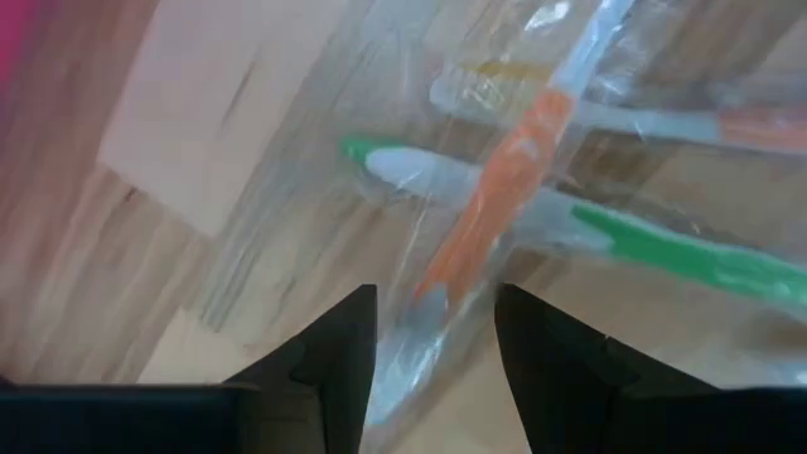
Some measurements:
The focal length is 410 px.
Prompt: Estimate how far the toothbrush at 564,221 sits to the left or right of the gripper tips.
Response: Right by 29 mm.

